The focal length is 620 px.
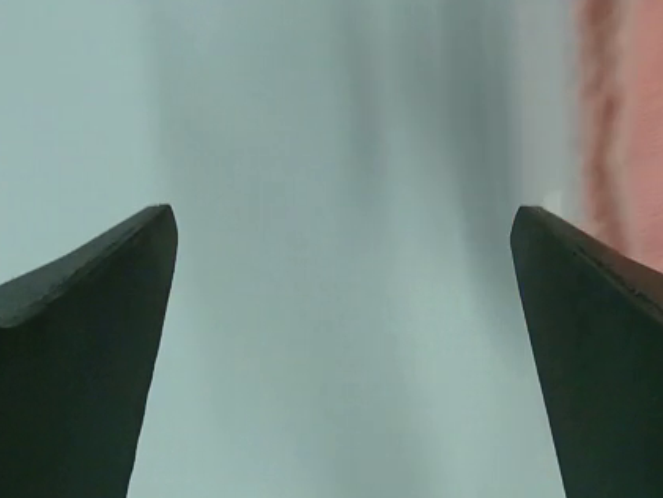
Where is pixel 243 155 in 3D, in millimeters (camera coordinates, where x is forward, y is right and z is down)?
(345, -51, -54)

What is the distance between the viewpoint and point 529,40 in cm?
31.6

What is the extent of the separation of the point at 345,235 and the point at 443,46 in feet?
0.37

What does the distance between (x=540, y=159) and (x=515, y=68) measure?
50 millimetres

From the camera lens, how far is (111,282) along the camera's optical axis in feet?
0.34

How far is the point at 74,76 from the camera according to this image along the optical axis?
0.36 m

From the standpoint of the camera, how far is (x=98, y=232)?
1.185ft

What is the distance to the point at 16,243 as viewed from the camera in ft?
1.22

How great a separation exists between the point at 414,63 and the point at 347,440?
0.21 m

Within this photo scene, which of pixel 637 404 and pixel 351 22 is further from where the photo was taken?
pixel 351 22

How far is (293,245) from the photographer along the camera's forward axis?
342 millimetres

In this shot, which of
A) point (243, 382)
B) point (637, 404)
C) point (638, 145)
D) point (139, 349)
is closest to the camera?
point (637, 404)

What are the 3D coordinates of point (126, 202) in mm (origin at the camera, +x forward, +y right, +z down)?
(358, -120, -28)

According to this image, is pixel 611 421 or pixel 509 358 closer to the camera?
pixel 611 421

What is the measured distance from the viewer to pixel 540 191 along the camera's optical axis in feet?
1.04

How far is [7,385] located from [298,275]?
26.7 centimetres

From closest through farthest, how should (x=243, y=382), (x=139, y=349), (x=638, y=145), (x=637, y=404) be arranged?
(x=637, y=404) → (x=139, y=349) → (x=638, y=145) → (x=243, y=382)

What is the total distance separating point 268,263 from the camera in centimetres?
34.5

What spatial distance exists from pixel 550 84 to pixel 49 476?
0.968 feet

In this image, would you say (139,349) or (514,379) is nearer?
(139,349)

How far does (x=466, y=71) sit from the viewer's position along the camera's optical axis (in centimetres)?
32.4

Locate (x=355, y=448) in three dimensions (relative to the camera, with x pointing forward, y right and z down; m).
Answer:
(0.342, 0.011, 0.105)
